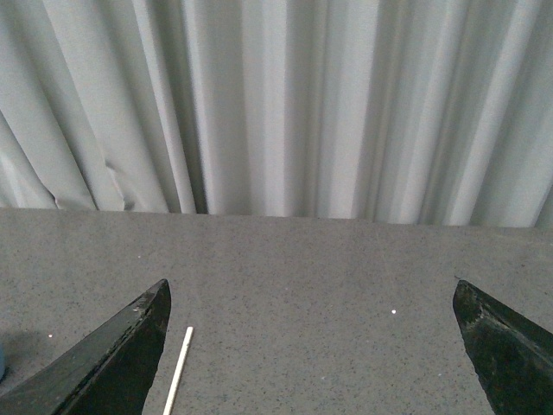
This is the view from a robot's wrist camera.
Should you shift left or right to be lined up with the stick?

left

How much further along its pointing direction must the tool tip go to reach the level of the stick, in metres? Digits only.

0.165

